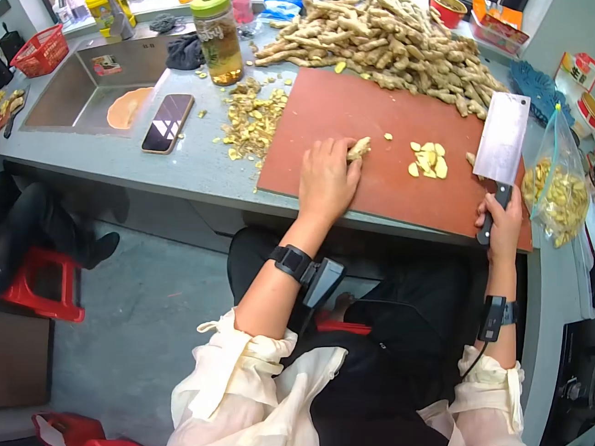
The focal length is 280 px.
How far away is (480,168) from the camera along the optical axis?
1.380 ft

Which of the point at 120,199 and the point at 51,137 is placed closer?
the point at 51,137

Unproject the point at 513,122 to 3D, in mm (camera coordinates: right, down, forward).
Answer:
(380, -165, 361)

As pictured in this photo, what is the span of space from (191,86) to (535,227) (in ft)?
2.651

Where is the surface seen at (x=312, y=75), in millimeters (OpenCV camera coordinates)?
(32, -311, 536)

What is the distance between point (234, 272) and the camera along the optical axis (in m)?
0.634

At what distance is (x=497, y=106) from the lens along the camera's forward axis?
38.6 centimetres

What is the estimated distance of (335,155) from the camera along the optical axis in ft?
1.298

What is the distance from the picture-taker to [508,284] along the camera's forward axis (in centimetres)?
34.2

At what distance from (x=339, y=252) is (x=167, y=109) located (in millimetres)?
945

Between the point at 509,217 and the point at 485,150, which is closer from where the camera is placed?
the point at 509,217

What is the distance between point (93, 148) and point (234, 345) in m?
0.530

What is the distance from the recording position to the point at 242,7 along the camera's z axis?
0.563 metres

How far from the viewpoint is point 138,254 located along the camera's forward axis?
1208 mm

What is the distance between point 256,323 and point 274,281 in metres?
0.061

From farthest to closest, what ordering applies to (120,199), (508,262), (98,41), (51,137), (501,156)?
(120,199) → (98,41) → (51,137) → (501,156) → (508,262)

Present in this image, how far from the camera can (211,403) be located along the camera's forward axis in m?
0.237

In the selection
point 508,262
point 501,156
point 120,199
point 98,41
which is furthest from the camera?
point 120,199

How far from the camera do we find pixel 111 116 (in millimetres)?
724

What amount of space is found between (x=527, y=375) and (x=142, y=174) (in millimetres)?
839

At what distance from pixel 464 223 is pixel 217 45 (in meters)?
0.542

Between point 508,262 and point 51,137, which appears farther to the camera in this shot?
point 51,137

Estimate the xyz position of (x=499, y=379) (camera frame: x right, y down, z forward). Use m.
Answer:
(0.294, 0.238, 0.285)
